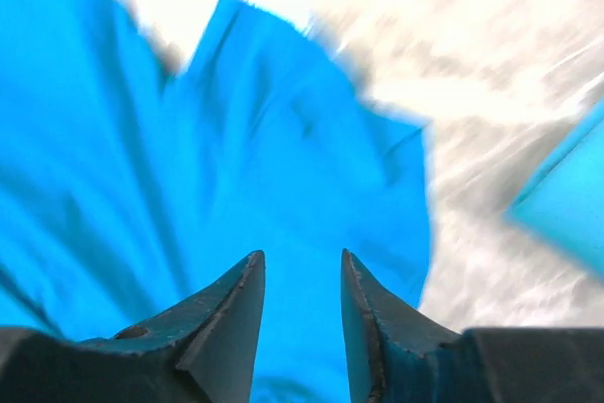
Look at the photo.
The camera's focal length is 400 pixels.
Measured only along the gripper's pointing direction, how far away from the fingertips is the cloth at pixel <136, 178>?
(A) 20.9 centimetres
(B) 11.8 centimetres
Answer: (B)
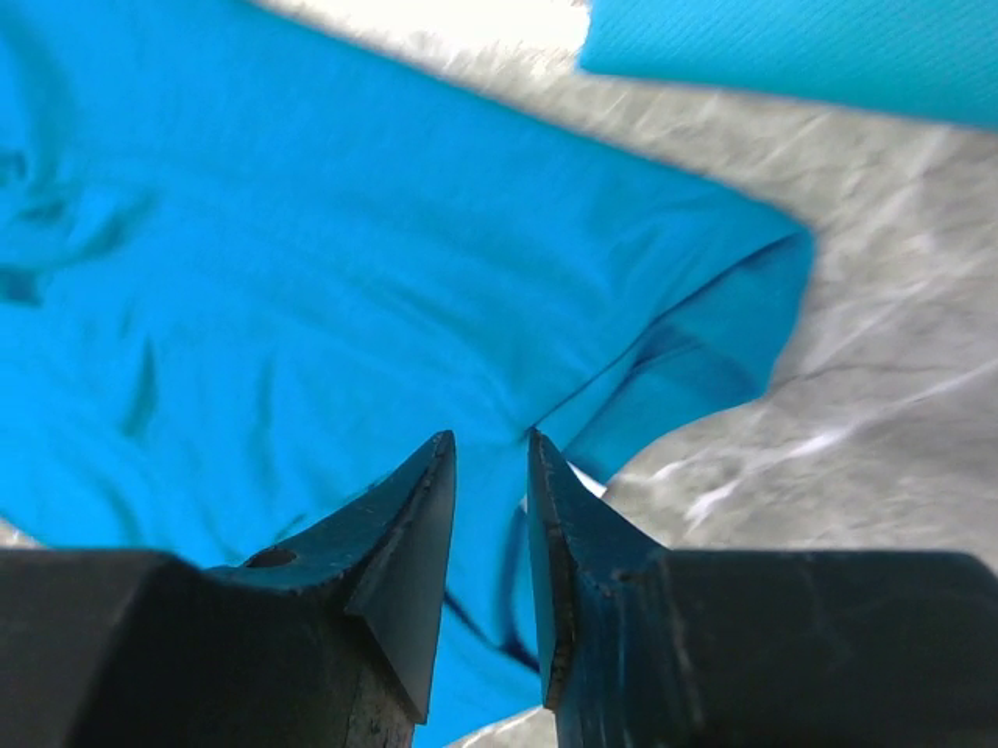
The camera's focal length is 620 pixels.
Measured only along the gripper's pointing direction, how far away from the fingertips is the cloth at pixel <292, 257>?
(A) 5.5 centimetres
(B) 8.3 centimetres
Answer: (B)
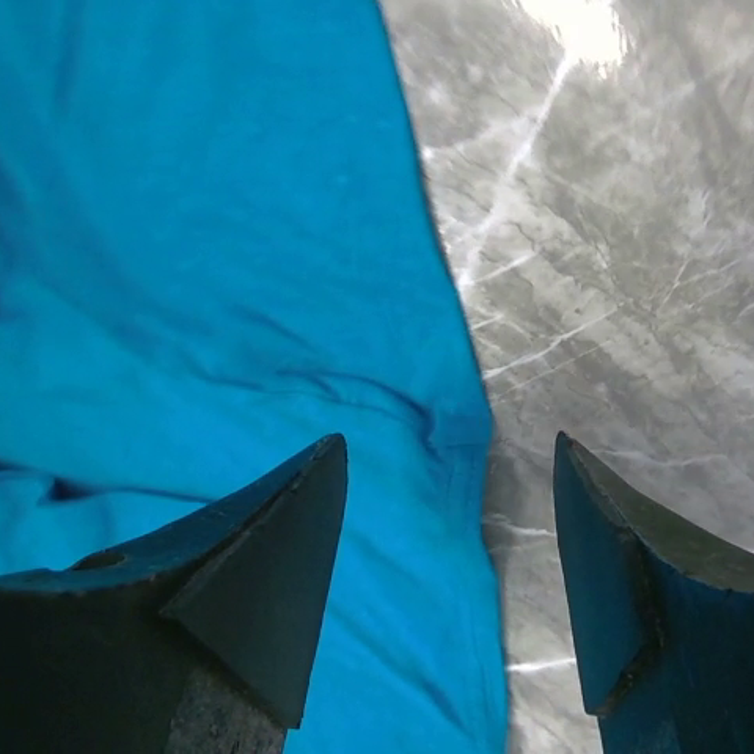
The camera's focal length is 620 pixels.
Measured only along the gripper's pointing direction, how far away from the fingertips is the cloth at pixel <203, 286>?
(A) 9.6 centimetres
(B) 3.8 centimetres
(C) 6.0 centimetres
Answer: (C)
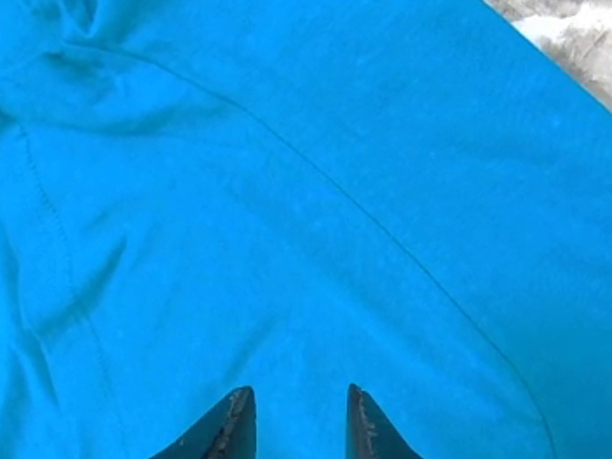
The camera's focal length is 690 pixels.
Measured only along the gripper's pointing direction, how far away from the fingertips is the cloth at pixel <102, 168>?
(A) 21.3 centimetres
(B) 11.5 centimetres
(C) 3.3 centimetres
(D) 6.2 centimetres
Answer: (B)
